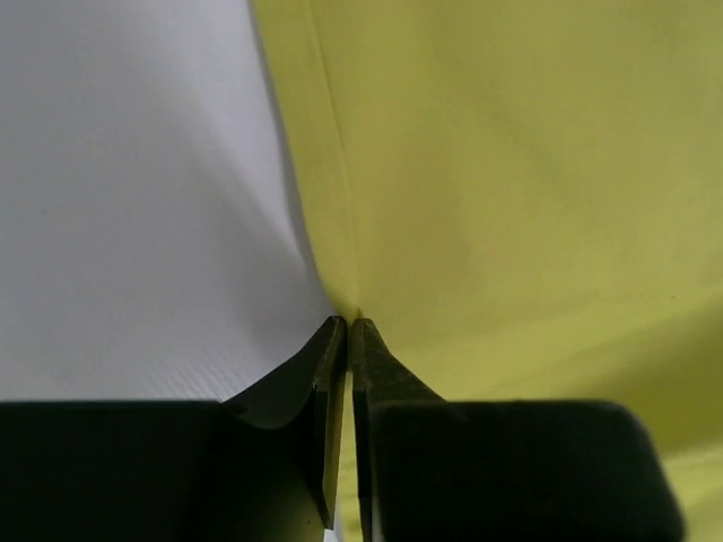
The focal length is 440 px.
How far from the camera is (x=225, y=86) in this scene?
129mm

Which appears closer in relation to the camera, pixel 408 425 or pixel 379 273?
pixel 408 425

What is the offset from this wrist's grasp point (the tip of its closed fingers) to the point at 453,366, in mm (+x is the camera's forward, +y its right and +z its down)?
(14, 39, 17)

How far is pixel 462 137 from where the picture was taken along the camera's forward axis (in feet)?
0.443

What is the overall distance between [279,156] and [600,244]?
11.4 centimetres

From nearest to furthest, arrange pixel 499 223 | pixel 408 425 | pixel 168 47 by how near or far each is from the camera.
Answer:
pixel 408 425 → pixel 168 47 → pixel 499 223

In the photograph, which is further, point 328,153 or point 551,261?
point 551,261

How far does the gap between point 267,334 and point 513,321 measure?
8.8 centimetres

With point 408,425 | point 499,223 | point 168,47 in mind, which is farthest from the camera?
point 499,223

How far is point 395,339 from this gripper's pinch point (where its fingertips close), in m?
0.018

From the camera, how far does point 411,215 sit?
14.2cm

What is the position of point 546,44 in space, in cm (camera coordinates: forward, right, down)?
(12.8, 5.3, -6.8)

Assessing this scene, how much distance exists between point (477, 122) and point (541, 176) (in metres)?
0.029

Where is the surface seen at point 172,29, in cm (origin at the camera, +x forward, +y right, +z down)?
(12.3, -5.4, -7.0)

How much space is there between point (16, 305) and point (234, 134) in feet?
0.275

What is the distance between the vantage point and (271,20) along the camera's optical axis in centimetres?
12.0

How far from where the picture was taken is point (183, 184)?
13.3cm

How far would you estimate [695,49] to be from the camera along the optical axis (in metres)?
0.134

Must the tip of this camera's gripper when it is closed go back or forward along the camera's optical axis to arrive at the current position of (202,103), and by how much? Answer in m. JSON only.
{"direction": "back", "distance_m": 0.021}

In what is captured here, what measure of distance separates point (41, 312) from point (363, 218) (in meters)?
0.103

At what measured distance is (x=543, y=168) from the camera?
142mm

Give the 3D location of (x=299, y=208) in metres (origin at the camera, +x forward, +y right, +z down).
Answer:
(0.140, -0.021, -0.022)

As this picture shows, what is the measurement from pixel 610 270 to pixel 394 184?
8.7cm

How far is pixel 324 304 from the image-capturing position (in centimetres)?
15.0

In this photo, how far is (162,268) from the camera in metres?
0.137

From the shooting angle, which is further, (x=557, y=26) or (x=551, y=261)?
(x=551, y=261)

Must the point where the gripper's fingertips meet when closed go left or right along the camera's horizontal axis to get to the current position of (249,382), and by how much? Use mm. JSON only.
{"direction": "left", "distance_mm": 34}
